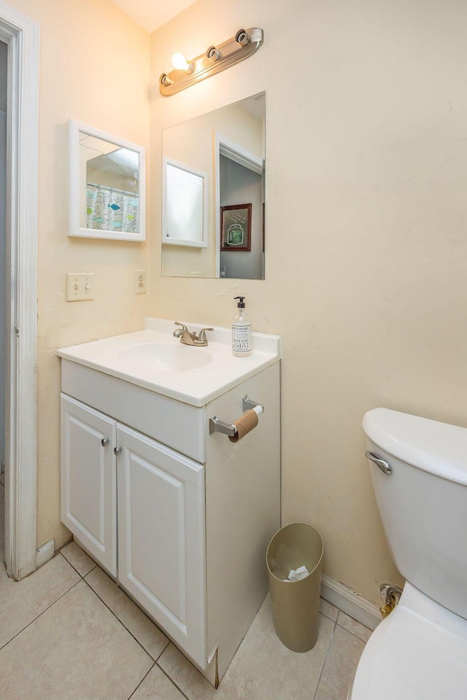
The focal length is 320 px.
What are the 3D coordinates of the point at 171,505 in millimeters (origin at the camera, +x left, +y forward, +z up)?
(174, 895, -436)

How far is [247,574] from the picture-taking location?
3.46 feet

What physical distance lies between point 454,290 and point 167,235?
118 cm

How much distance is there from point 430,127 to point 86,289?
4.24 feet

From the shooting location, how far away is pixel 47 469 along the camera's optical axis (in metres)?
1.29

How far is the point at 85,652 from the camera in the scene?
3.29 feet

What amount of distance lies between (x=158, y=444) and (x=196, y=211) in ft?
3.27

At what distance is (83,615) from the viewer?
1.12m

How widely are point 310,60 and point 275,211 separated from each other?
47 centimetres

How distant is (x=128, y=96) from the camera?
142 cm

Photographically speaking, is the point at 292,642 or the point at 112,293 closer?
the point at 292,642

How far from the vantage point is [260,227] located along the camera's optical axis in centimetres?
120

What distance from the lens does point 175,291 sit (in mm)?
1512

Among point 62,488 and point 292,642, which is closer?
point 292,642

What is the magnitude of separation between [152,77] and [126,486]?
5.86 feet

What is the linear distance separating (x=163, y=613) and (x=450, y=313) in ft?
3.93

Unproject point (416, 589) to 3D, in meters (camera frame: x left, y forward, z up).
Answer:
(-0.45, 0.79, -0.59)

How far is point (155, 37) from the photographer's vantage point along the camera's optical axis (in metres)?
1.47

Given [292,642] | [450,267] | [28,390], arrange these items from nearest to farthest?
[450,267]
[292,642]
[28,390]

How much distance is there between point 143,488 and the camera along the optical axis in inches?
38.3

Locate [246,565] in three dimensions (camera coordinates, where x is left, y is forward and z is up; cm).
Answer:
(-4, 104, -70)

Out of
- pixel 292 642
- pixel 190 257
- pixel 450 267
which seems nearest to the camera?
pixel 450 267

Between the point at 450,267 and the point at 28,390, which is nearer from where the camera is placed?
the point at 450,267
